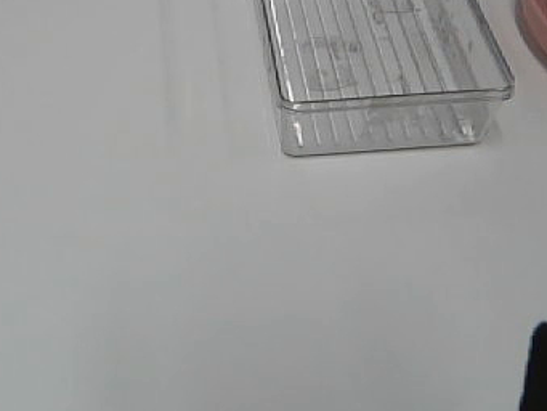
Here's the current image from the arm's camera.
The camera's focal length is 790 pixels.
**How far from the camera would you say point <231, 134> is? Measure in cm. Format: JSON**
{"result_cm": 48.2}

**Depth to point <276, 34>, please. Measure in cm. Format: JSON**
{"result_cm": 54.5}

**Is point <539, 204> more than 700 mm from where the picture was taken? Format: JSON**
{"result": false}

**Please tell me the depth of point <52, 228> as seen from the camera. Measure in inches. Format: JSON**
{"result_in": 16.9}

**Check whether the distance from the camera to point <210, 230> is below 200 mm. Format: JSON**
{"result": false}

